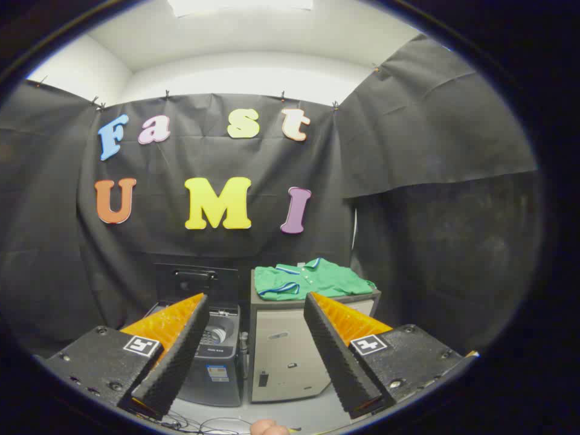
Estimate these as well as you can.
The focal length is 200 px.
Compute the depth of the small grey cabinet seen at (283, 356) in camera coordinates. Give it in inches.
Roughly 17.2in
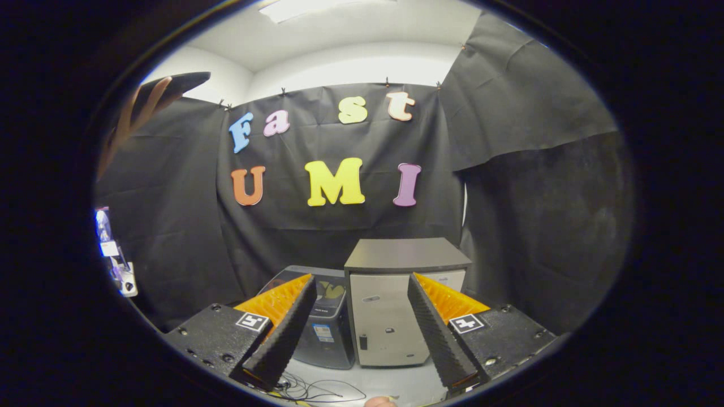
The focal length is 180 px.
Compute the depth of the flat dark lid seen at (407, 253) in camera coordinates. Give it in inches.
Roughly 22.5in
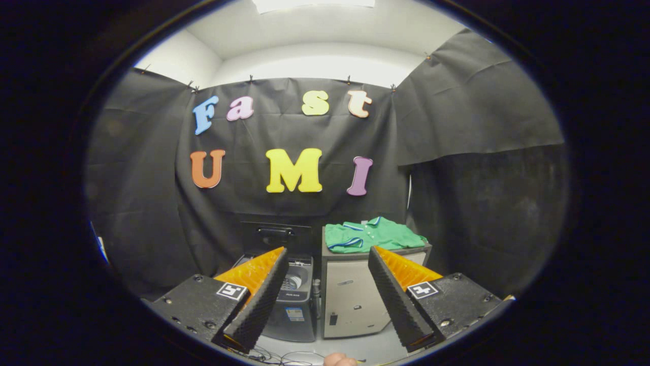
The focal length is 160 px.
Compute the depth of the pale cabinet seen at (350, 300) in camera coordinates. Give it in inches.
Roughly 17.3in
